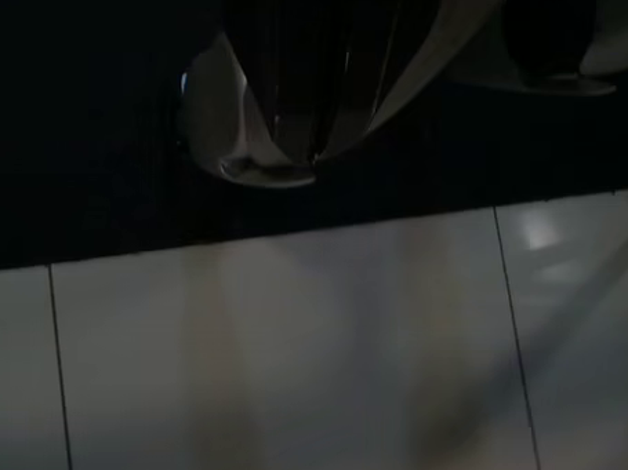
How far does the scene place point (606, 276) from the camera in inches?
31.60

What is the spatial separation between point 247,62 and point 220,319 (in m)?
0.551

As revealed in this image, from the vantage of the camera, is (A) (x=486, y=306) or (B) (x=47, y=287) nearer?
(B) (x=47, y=287)

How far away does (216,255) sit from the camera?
615 mm

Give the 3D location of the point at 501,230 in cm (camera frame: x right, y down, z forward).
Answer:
(24.6, -0.6, 75.1)

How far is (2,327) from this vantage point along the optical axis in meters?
0.540

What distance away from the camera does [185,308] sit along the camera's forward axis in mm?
600

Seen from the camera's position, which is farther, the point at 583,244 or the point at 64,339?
the point at 583,244

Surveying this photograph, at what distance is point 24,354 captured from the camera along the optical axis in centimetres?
54.5

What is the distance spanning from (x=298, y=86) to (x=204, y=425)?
0.576m

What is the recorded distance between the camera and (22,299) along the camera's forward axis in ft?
1.796

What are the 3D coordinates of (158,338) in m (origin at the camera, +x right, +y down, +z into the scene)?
(-0.170, 0.113, 0.588)

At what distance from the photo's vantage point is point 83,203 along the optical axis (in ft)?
1.900

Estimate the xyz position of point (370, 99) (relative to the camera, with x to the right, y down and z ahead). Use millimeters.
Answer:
(9, -21, 85)

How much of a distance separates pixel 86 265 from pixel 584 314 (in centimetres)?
65.4

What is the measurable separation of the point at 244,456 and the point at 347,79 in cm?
59.7

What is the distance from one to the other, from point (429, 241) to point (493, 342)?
156 millimetres

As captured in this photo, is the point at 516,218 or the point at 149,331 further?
the point at 516,218

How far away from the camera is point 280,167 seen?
1.259 ft

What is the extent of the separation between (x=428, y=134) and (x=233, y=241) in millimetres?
295

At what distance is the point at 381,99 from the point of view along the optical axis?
87 mm
